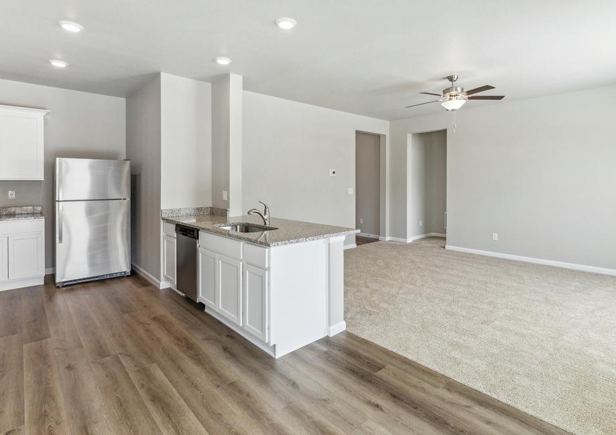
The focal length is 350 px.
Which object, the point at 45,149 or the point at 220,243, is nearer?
the point at 220,243

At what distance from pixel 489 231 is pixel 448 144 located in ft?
5.78

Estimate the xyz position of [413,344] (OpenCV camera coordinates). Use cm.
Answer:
(83, 100, 275)

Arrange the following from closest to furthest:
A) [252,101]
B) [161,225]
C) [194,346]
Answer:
1. [194,346]
2. [161,225]
3. [252,101]

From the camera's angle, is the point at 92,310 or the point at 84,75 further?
the point at 84,75

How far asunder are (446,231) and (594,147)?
3010mm

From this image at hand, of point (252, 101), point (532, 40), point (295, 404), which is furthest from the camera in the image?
point (252, 101)

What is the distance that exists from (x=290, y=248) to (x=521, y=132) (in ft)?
16.4

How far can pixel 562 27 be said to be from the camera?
9.64 feet

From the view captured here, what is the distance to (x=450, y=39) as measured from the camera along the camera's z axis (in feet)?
10.4

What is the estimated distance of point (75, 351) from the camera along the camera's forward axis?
265 cm

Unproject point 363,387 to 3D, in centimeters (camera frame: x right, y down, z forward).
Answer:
(35, 107, 219)

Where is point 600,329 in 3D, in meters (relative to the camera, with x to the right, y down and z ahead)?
(2.55, 0.98, 3.05)

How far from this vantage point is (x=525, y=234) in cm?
571

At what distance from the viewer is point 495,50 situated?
11.4 feet

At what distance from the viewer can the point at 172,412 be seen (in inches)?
76.5

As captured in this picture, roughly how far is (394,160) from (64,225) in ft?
19.6

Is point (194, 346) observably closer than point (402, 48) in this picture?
Yes

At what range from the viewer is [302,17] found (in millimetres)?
2729

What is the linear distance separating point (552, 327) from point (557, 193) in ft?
10.2

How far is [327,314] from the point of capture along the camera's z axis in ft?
9.52

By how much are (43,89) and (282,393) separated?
4997 millimetres

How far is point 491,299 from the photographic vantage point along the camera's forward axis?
150 inches
